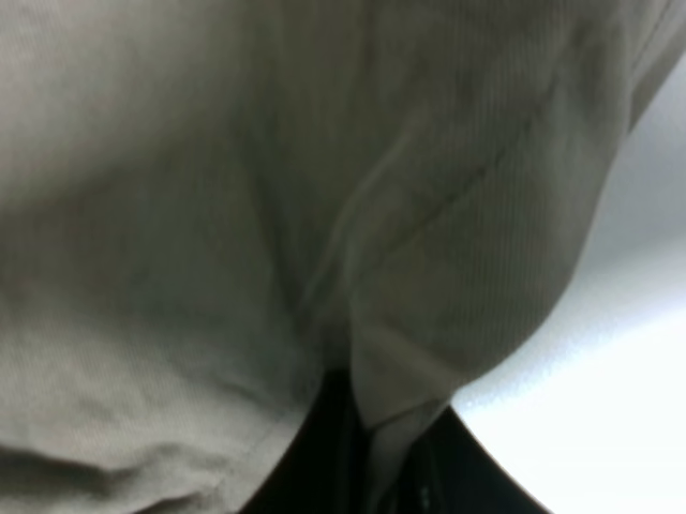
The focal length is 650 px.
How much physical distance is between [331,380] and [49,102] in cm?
6.7

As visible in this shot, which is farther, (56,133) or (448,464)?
(56,133)

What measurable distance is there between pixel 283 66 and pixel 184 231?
0.03 meters

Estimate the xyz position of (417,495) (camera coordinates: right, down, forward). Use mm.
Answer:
(10, 33, 93)

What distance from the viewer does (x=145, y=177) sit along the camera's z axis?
11.4cm

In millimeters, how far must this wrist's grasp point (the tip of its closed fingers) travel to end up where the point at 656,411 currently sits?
66

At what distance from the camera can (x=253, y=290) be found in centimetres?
11.7

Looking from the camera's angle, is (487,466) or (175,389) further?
(175,389)

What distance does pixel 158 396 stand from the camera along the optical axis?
12.1 cm

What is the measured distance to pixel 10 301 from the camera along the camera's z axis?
118 mm

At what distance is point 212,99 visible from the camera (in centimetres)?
11.1

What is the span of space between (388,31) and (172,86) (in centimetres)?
3.7

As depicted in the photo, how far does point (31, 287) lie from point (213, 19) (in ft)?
0.19

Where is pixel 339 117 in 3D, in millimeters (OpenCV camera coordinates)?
(-2, -24, 110)

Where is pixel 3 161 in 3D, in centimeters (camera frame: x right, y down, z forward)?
(-5.8, -1.7, 11.0)

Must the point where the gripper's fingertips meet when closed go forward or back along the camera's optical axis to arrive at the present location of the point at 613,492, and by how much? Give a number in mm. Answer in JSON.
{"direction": "forward", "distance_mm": 25}

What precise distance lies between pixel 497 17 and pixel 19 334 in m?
0.10

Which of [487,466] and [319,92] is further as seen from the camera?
[319,92]

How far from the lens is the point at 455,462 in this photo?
89 mm

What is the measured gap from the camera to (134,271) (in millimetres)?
118

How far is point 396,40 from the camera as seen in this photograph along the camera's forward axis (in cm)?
10.3

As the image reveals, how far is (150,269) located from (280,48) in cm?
4.5

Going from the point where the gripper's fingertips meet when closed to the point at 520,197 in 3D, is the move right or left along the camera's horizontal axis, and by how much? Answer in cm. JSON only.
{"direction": "right", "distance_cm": 2.4}

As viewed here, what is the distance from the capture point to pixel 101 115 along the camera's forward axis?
0.364ft

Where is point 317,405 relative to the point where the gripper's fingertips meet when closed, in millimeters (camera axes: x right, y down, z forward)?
(-8, -7, -18)
